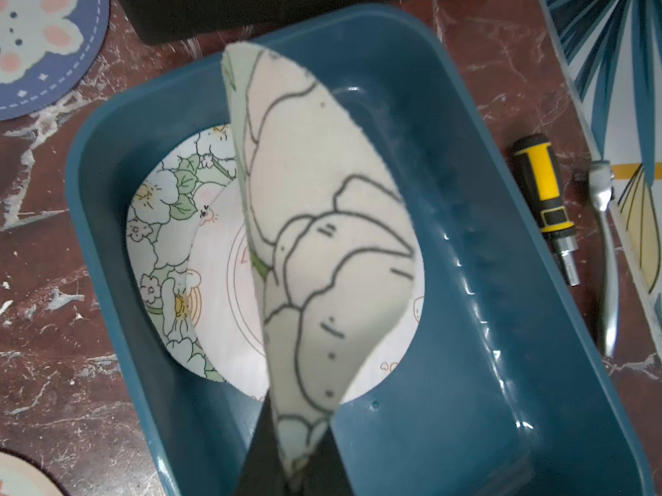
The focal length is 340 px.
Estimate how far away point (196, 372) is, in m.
0.231
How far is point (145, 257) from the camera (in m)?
0.226
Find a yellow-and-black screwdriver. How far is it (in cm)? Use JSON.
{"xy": [535, 161], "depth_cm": 27.3}
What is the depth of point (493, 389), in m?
0.262
